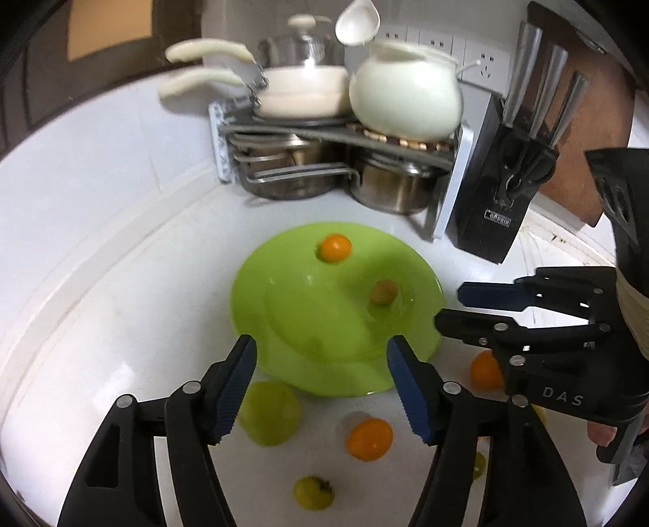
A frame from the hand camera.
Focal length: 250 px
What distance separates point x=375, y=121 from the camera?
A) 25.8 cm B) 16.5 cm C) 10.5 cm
A
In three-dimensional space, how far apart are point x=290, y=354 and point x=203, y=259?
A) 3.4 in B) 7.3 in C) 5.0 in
B
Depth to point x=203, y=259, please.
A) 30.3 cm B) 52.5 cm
A
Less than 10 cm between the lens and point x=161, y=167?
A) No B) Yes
A
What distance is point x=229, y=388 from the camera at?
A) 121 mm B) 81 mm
B
